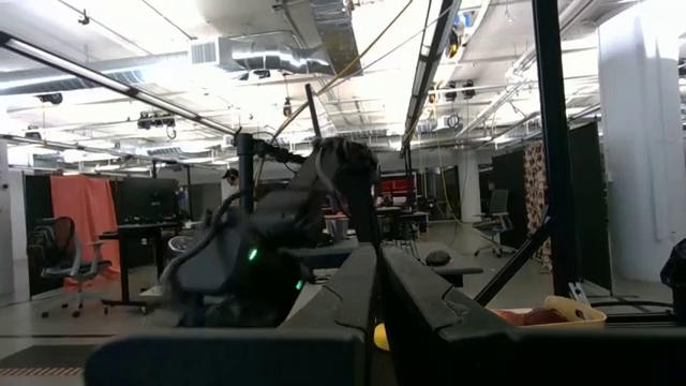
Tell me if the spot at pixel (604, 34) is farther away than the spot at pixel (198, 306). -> yes
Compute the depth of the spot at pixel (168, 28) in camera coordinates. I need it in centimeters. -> about 331 centimetres
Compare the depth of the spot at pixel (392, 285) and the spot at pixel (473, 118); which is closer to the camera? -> the spot at pixel (392, 285)
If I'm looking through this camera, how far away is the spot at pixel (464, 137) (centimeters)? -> about 536 centimetres
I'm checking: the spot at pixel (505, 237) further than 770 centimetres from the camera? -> no
